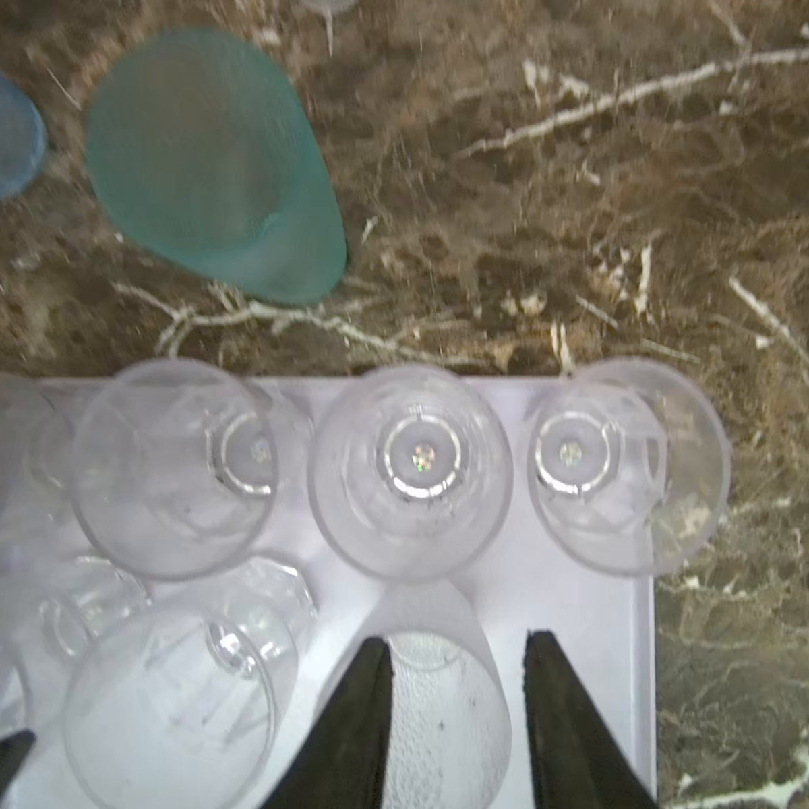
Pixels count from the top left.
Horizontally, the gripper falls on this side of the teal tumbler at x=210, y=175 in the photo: right
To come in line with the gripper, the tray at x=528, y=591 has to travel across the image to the left.
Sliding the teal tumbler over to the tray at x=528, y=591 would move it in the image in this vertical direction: down.
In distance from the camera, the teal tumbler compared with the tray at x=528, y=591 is closer.
